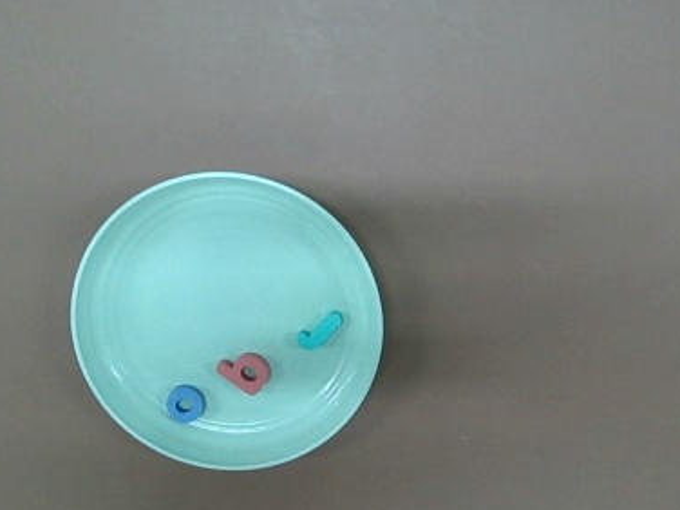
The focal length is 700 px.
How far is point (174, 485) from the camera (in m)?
0.50
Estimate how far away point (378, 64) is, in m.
0.43
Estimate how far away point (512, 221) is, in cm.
45.1
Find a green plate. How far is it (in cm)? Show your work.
Location: (210, 268)
Endpoints: (117, 211), (337, 431)
Size in pixels = sqrt((337 - 117)^2 + (431 - 211)^2) = 311 px
Actual size: about 19.7 cm
Distance from the camera = focal length * actual size / size in pixels = 700 * 19.7 / 311 = 44.3 cm
